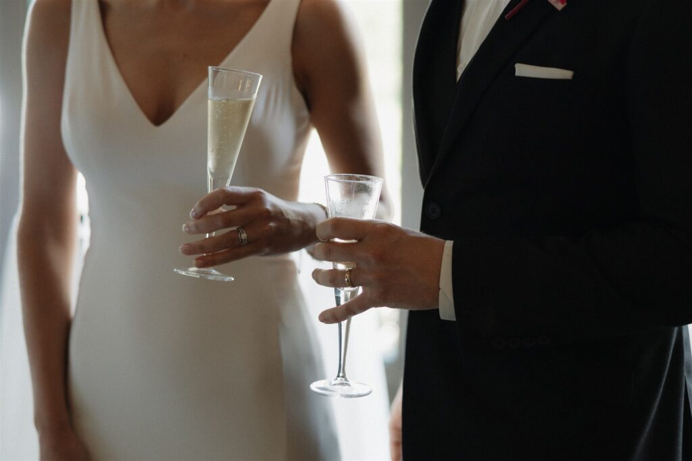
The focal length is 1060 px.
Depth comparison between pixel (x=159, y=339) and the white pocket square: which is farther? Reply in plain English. That would be pixel (x=159, y=339).
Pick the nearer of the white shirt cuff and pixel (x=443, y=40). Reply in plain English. The white shirt cuff, by the look of it.
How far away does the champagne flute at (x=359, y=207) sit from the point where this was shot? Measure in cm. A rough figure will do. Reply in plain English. Its depth is about 109 cm.
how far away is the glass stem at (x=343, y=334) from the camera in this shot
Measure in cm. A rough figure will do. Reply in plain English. The camera is 116 cm from the glass stem at (x=343, y=334).
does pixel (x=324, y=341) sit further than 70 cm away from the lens Yes.
